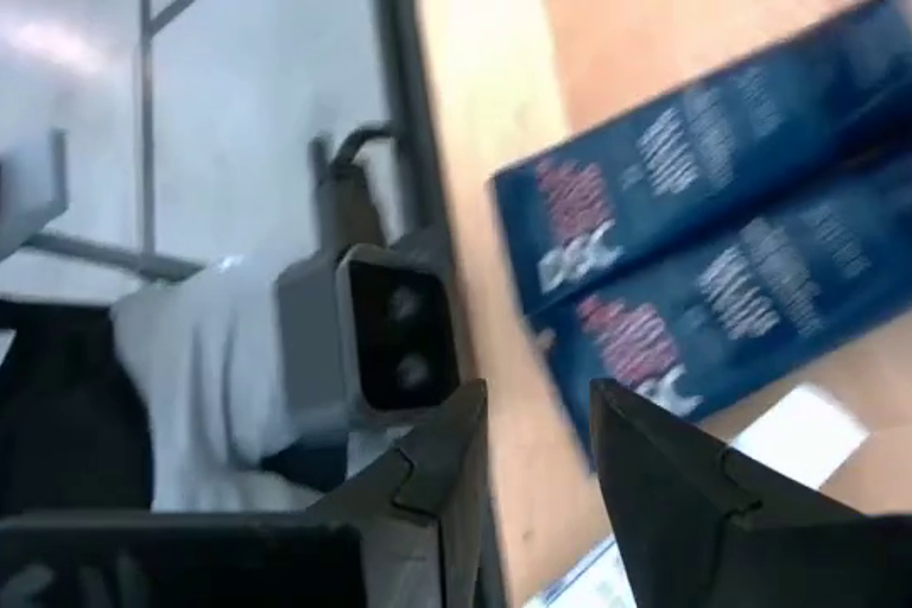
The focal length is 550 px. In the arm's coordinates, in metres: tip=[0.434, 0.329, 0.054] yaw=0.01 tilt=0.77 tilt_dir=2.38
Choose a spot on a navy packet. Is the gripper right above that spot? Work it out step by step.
Navy packet: pixel (720, 144)
Going straight down, the gripper lands at: (614, 397)
Gap right in the picture ≈ 0.034 m
Gap up in the picture ≈ 0.054 m
Picture right, in the arm's axes = (cos(yaw), sin(yaw)) = (cos(0.01), sin(0.01)) = (1.000, 0.010)
Picture up, in the arm's axes = (-sin(yaw), cos(yaw)) = (-0.010, 1.000)
Move = gap right * picture right + gap up * picture up = 0.034 * (1.000, 0.010) + 0.054 * (-0.010, 1.000) = (0.033, 0.054) m
Target = tip + move = (0.434, 0.329) + (0.033, 0.054) = (0.467, 0.383) m
Length of the move = sqrt(0.033^2 + 0.054^2) = 0.063 m
Lined up (within 0.02 m)? 0.063 >= 0.02, so no
